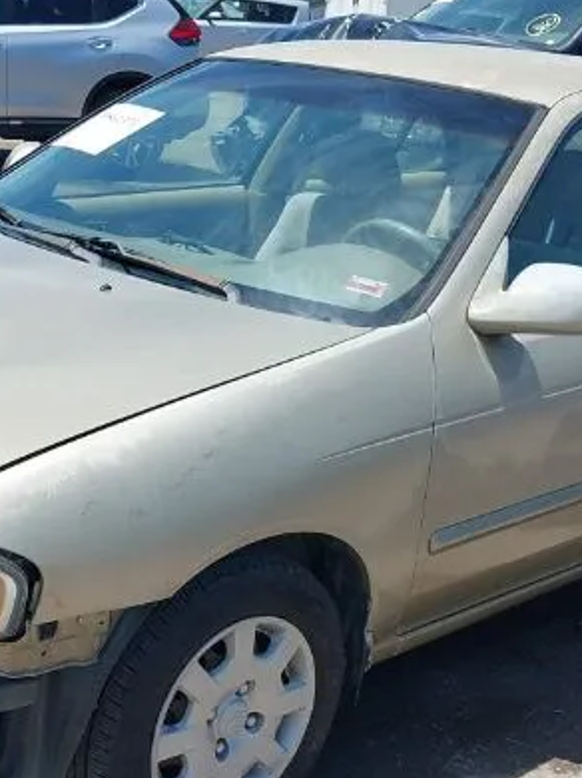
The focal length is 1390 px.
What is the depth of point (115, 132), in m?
4.16
